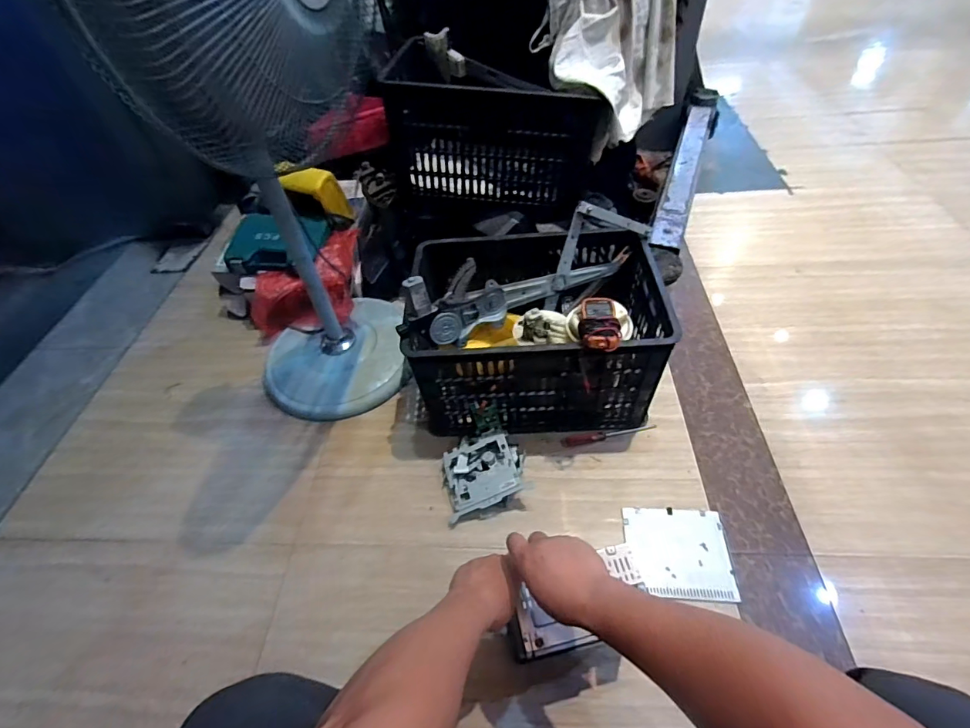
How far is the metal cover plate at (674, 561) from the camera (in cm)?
81.1
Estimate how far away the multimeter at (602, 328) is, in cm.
79.7
